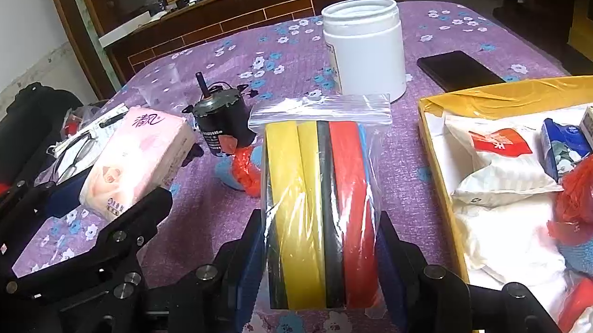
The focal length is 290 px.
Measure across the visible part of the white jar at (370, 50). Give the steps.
Actual size ≈ 7.9 cm
Edges: (329, 54), (403, 47)
Size in pixels = sqrt((403 - 329)^2 + (54 - 47)^2) = 74 px
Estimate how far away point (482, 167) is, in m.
0.15
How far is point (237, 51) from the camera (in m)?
0.56
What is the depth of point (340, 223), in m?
0.11
